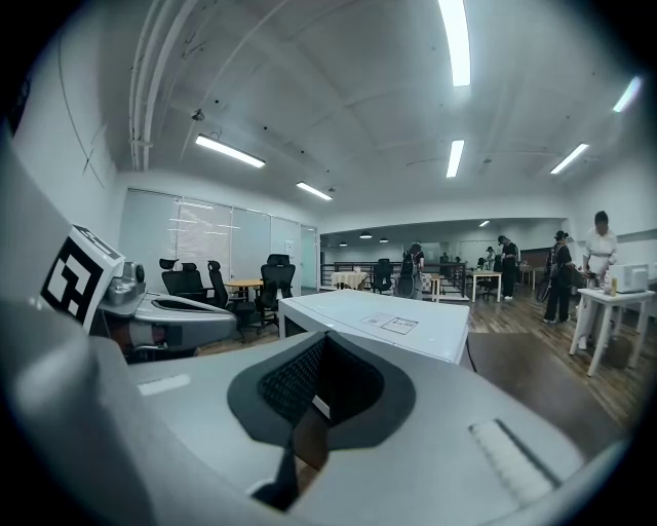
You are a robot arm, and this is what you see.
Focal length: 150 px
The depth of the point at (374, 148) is 10.1 feet.
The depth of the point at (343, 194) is 16.8 feet.
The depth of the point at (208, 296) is 8.4 feet.
